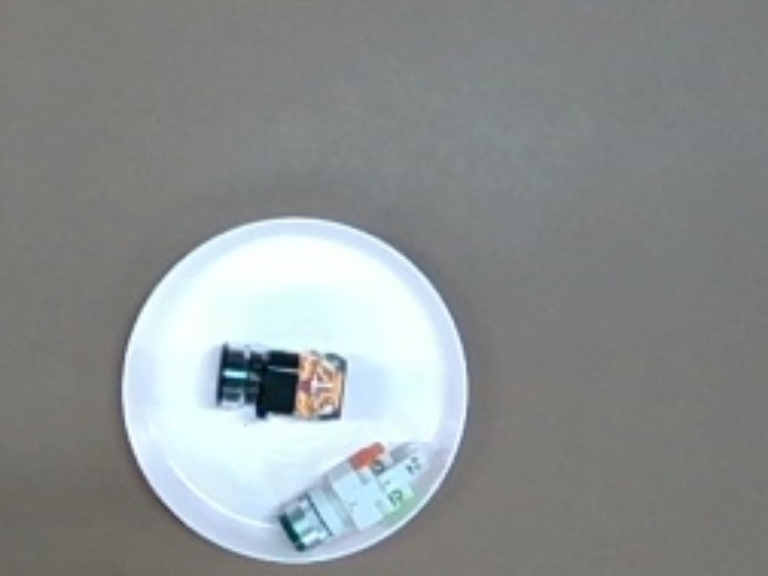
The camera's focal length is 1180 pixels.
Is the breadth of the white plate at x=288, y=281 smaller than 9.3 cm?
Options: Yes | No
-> No
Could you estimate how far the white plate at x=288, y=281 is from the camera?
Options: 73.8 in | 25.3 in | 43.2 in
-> 25.3 in
